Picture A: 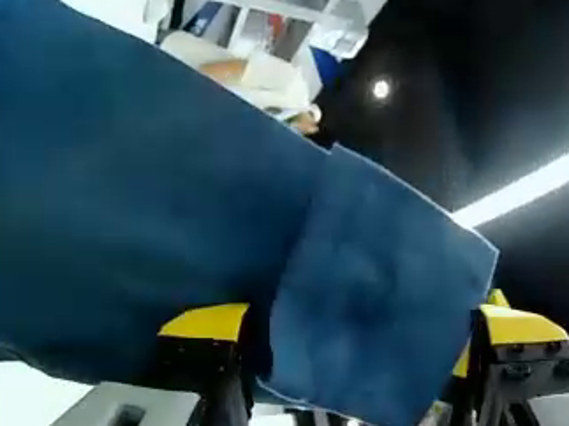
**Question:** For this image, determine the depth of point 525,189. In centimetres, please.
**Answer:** Roughly 164 cm

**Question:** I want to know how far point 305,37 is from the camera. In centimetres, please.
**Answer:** Roughly 270 cm

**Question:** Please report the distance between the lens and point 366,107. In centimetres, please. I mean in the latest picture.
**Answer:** Roughly 374 cm

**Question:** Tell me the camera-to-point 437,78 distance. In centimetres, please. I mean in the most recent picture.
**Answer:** Roughly 274 cm

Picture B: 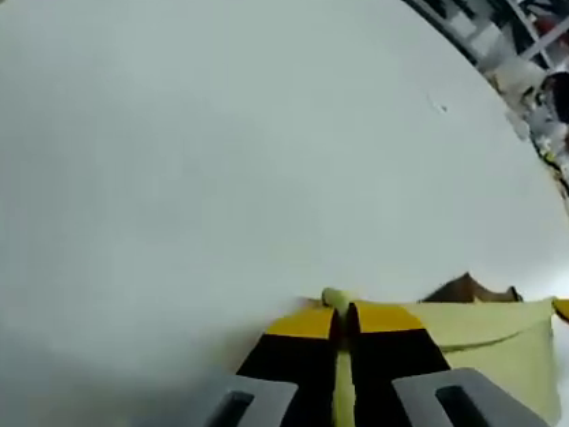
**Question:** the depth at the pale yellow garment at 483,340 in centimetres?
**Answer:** Roughly 15 cm

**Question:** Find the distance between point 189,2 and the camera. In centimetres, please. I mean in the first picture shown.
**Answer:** Roughly 274 cm

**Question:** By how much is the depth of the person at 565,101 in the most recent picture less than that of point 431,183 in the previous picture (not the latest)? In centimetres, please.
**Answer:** 207 cm

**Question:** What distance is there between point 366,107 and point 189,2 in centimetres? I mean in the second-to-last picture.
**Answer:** Roughly 210 cm

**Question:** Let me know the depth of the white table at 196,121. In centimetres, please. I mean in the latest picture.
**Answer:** Roughly 14 cm

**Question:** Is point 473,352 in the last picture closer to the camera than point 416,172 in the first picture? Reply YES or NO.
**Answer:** YES

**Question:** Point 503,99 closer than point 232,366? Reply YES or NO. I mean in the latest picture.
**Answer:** NO

